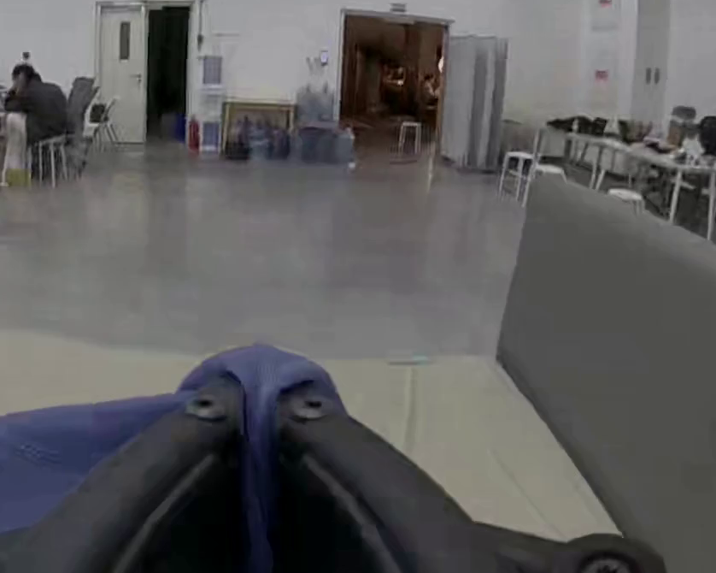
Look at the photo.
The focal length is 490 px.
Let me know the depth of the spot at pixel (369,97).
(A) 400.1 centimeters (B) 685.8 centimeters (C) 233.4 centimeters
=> B
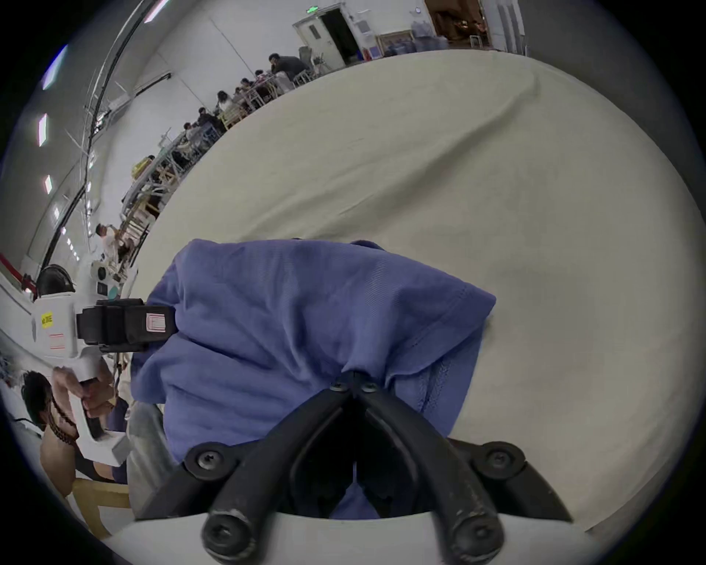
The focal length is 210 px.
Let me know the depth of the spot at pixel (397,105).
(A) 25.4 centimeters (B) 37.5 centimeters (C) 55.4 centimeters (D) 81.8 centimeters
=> A
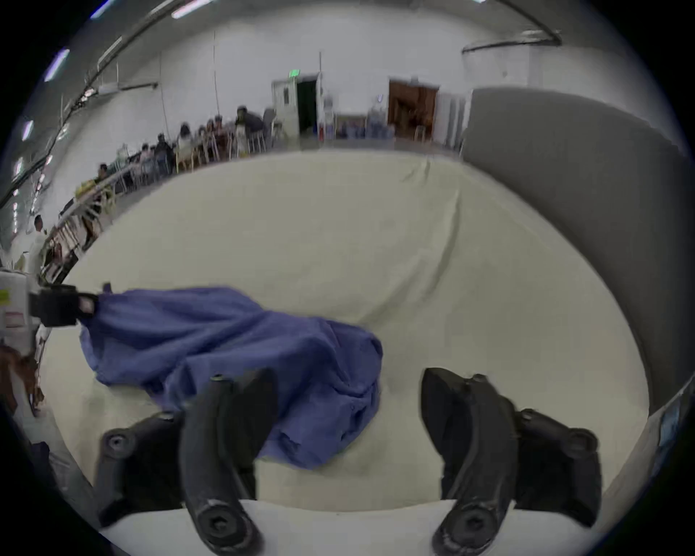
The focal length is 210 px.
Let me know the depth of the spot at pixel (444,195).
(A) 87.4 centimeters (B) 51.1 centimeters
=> B
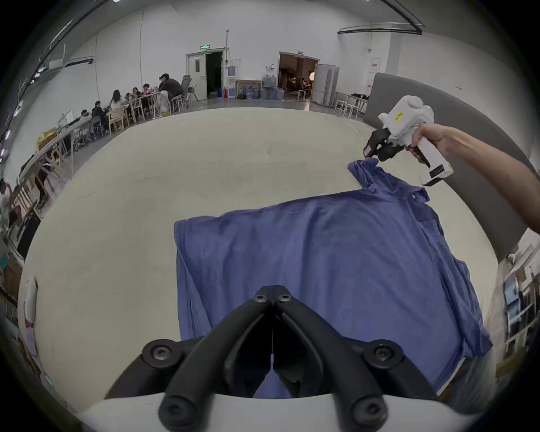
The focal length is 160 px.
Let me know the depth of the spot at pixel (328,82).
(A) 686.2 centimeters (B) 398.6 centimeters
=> B
